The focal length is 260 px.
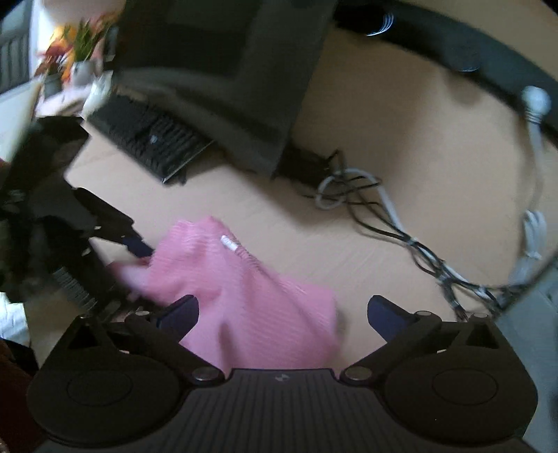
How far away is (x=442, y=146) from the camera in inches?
13.43

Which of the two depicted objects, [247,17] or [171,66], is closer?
[247,17]

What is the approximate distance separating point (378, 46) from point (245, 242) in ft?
1.25

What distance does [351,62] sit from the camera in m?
0.37

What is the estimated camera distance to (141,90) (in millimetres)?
467

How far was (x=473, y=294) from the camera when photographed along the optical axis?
337 mm

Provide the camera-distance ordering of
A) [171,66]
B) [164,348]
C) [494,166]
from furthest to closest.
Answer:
[171,66] > [494,166] > [164,348]

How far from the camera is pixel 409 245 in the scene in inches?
15.97

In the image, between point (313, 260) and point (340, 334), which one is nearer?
point (340, 334)

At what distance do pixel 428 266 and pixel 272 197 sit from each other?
28.2 centimetres

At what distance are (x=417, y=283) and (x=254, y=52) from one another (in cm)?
39.4

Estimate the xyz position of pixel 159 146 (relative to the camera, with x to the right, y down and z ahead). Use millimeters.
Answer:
(-227, -160, 415)

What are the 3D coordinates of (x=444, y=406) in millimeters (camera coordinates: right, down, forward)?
(34, 37, 39)

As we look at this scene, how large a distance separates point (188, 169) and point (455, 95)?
466 millimetres

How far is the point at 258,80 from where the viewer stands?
0.939 feet

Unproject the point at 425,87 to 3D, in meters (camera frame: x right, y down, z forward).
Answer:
(0.220, -0.229, 0.317)

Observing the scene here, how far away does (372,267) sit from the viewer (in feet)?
1.17

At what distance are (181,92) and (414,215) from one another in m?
0.47

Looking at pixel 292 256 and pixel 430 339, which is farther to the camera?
pixel 292 256

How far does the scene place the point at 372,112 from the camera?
39.5cm

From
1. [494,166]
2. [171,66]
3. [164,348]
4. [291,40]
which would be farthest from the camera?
[171,66]

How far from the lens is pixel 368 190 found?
0.45 meters

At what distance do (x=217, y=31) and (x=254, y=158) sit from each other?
21.2 centimetres
